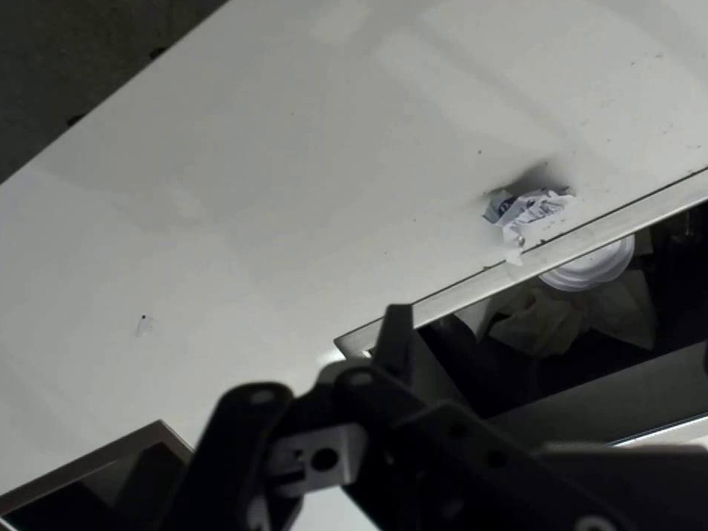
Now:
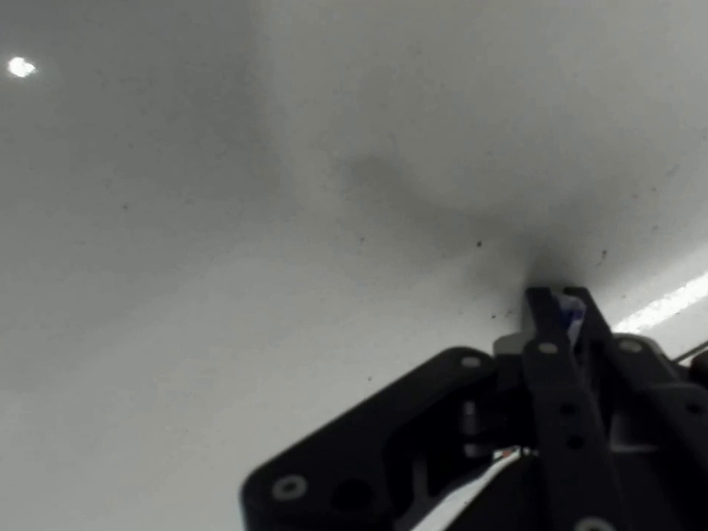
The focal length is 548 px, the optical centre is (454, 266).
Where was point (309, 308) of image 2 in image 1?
[386, 179]
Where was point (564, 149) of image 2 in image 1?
[529, 105]
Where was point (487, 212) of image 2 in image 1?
[486, 135]
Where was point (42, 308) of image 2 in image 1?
[241, 165]
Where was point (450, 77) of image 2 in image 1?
[472, 60]
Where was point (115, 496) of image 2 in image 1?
[269, 274]
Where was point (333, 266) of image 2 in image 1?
[401, 156]
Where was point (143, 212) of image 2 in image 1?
[302, 118]
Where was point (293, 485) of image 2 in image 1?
on the gripper
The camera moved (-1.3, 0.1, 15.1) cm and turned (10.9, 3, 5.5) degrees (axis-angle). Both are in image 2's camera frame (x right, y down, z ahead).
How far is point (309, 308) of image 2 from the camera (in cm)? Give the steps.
In image 1: (386, 179)
Lens distortion: small
Without the rotation = (386, 179) rotated by (-10.9, -3, -5.5) degrees = (354, 292)
Parallax in x = 354 - 309 = 45 px
Pixels from centre = 354 - 454 = -100 px
Depth = (focal length × move right - pixels from centre × move ahead) / parallax = (548 × (-1.3) - (-100) × 15.1) / 45 = (-712.4 - (-1510)) / 45 = 797.6 / 45 = 17.7 cm
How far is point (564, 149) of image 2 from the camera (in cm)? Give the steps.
In image 1: (529, 105)
Lens distortion: small
Without the rotation = (529, 105) rotated by (-10.9, -3, -5.5) degrees = (487, 209)
Parallax in x = 487 - 564 = -77 px
Pixels from centre = 487 - 454 = 33 px
Depth = (focal length × move right - pixels from centre × move ahead) / parallax = (548 × (-1.3) - 33 × 15.1) / (-77) = (-712.4 - 498.3) / (-77) = -1210.7 / (-77) = 15.7 cm
